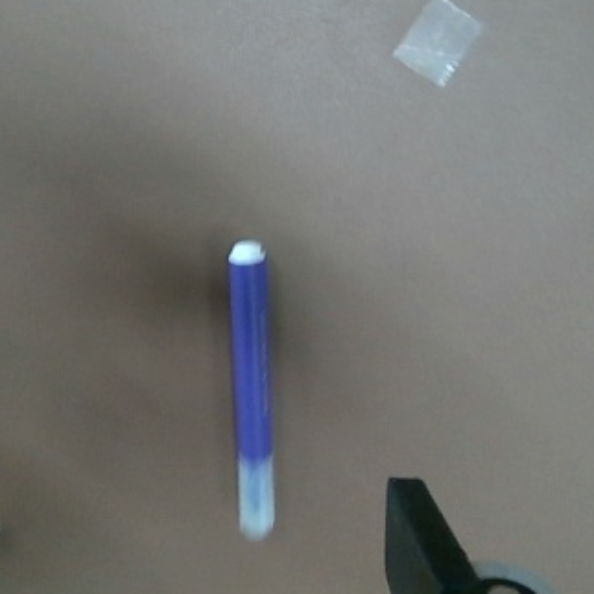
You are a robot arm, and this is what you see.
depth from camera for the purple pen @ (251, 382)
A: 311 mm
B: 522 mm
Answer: A
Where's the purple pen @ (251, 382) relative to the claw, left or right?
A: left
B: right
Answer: B
